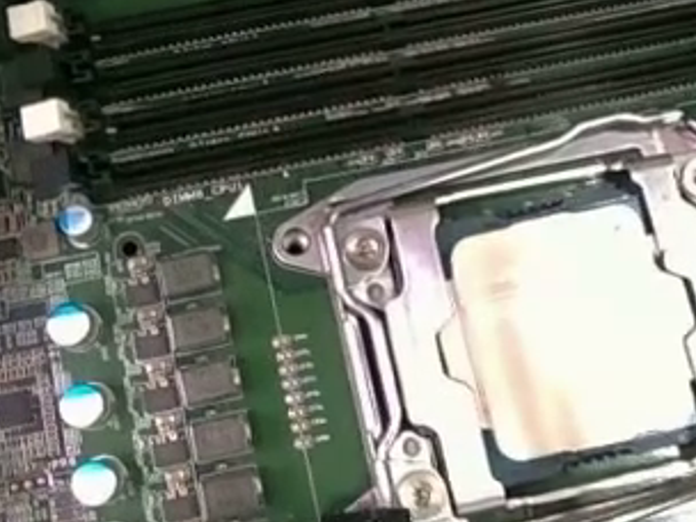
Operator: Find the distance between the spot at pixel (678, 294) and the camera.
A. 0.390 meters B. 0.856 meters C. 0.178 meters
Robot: C
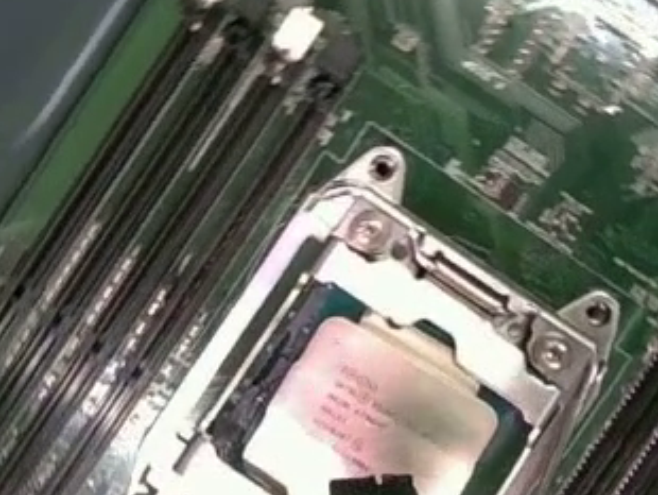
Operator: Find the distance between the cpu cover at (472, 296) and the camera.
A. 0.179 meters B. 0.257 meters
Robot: A
